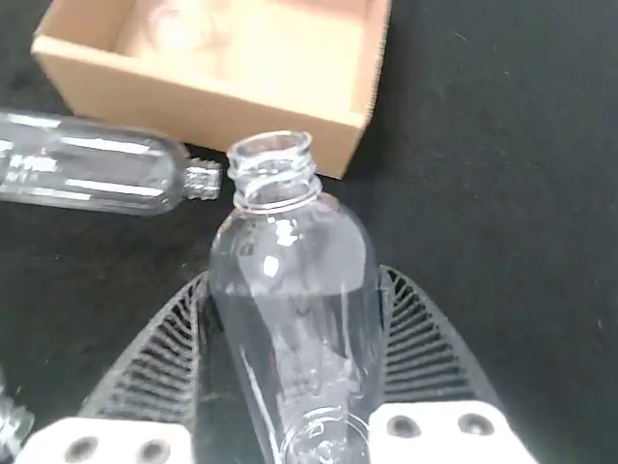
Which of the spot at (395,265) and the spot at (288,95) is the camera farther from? The spot at (288,95)
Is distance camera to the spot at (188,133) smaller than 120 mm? No
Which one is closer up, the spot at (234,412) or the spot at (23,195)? The spot at (234,412)
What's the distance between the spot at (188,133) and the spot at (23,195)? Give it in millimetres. About 86 mm
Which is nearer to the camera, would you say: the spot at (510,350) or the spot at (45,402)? The spot at (45,402)
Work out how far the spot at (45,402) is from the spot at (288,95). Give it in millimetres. About 204 mm
